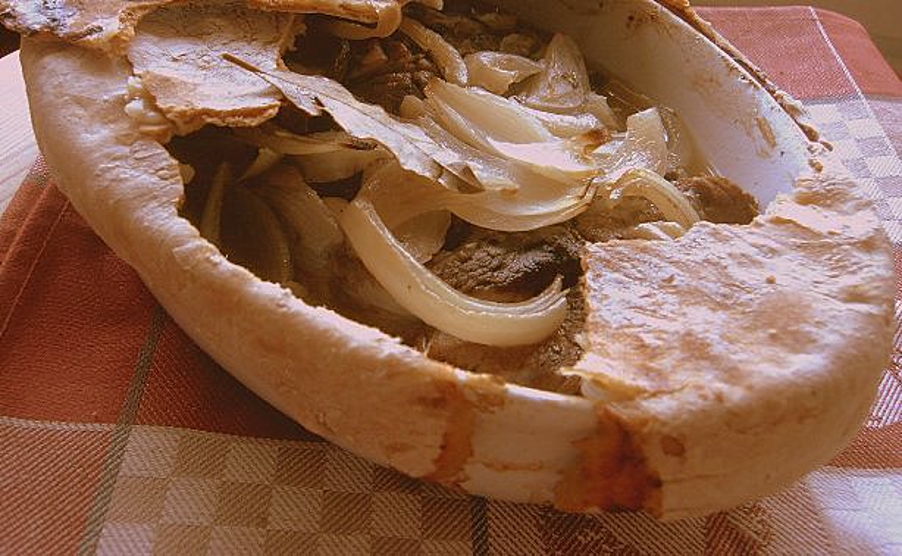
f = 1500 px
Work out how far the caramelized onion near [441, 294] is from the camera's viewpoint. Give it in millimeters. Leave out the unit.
451

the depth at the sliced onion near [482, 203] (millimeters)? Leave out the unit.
486

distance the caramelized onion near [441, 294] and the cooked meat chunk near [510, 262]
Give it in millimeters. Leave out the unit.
38

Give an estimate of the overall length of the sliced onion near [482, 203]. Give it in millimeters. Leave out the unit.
71

